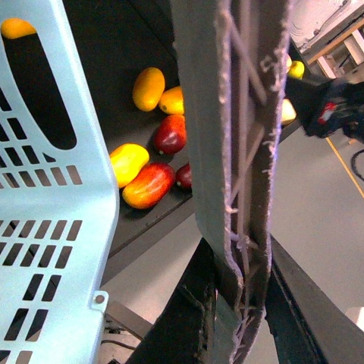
Operator: I need to know which is nearer the camera, pixel (156, 196) or pixel (248, 293).
a: pixel (156, 196)
b: pixel (248, 293)
Robot: b: pixel (248, 293)
Operator: What's the depth of pixel (48, 322) in this frame?
a: 7.6 cm
b: 22.1 cm
c: 13.0 cm
Robot: b: 22.1 cm
Operator: how far between pixel (156, 196) and pixel (196, 288)
a: 47.8 cm
b: 88.8 cm
c: 25.7 cm
d: 165.1 cm
Robot: a: 47.8 cm
